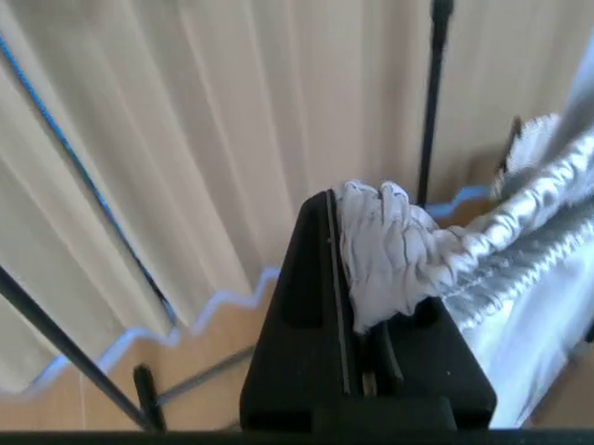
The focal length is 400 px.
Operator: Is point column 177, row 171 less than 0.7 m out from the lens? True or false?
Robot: False.
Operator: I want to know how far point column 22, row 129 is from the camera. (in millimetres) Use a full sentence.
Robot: The camera is separated from point column 22, row 129 by 714 mm.
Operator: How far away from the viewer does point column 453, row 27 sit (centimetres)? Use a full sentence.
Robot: The distance from the camera to point column 453, row 27 is 93.2 cm.
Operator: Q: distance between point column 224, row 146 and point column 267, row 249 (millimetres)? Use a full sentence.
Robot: The real-world distance between point column 224, row 146 and point column 267, row 249 is approximately 363 mm.
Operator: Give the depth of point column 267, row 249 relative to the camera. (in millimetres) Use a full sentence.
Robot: Point column 267, row 249 lies at roughly 1188 mm from the camera.
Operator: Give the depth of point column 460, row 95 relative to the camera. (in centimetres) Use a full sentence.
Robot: Measured from the camera, point column 460, row 95 is 107.3 cm away.
